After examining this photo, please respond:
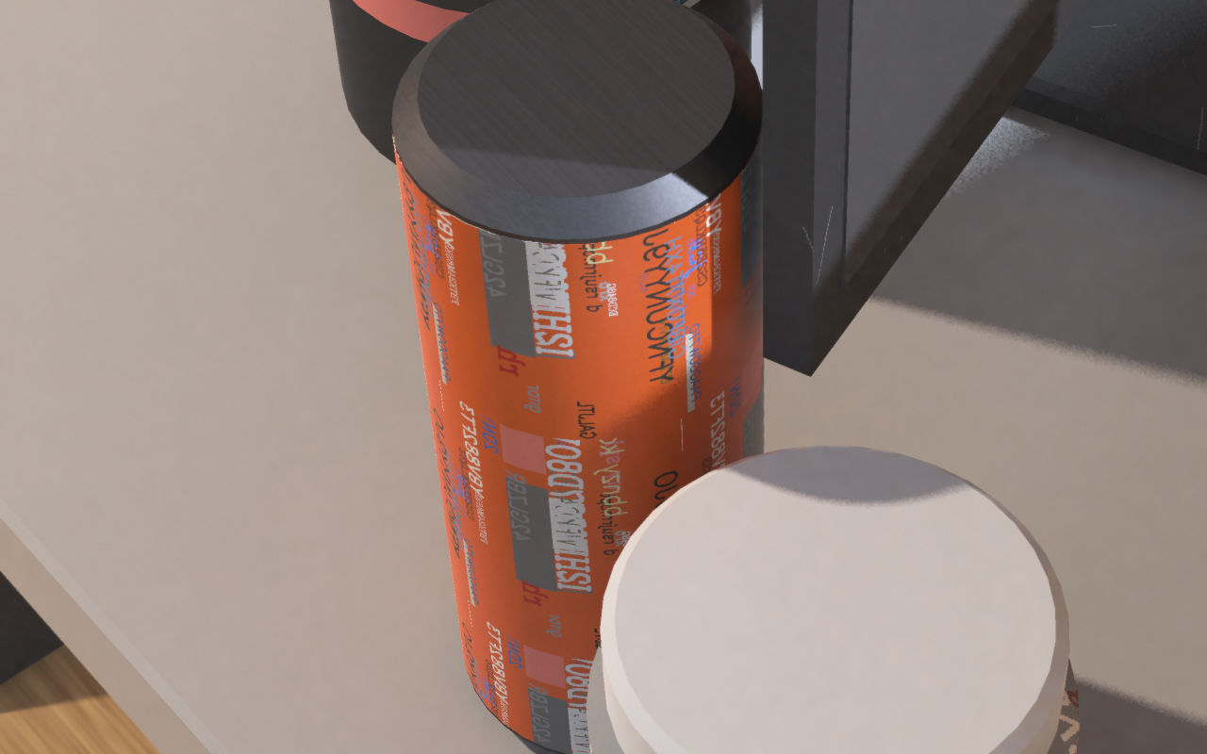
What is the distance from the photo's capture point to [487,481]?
429 millimetres

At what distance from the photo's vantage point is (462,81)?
397 millimetres

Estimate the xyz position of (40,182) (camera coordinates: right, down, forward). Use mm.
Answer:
(-117, -40, 582)

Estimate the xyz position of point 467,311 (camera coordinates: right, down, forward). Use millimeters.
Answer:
(-19, -9, 400)

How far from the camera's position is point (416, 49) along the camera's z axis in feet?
1.80

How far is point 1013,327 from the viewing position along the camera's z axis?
1.781 ft

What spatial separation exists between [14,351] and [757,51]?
169 millimetres

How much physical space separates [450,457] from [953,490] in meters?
0.09

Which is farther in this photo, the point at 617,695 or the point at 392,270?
the point at 392,270

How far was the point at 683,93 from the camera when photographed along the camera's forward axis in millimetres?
394

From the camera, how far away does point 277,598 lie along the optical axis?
0.51 metres

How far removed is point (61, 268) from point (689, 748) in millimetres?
244

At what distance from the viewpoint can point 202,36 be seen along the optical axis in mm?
610

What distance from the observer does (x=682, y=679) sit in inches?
14.63

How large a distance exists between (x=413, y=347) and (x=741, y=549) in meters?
0.17

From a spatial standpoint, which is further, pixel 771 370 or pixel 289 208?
pixel 289 208

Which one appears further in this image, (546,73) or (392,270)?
(392,270)
